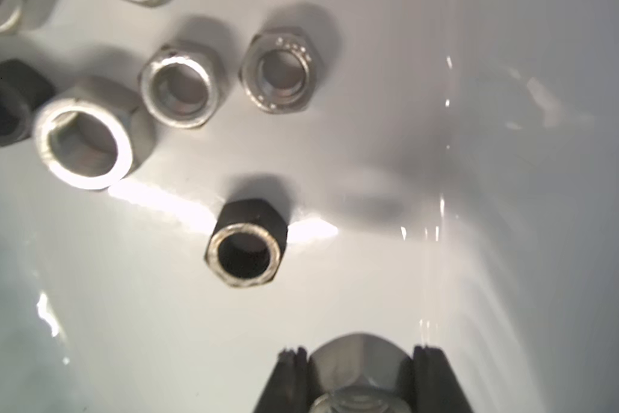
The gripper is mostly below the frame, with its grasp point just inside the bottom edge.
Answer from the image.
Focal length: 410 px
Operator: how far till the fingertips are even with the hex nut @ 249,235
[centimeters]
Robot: Roughly 3.1 cm ahead of the tips.
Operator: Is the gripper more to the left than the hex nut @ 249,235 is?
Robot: Nope
